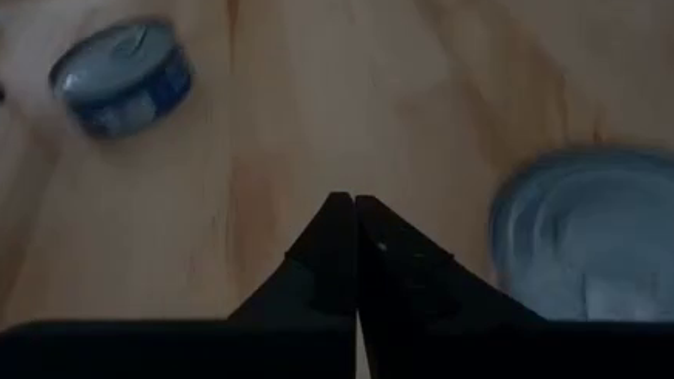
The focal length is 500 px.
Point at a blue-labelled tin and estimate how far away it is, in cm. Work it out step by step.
Location: (119, 76)
Edge pixels: (68, 106), (181, 49)
Apparent span = √((181 − 68)² + (106 − 49)²) = 127 px
True span ≈ 7.5 cm
Distance = focal length × true span / apparent span = 500 × 7.5 / 127 = 29.5 cm
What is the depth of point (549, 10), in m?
0.313
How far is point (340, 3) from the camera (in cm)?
37.4
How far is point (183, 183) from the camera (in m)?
0.268
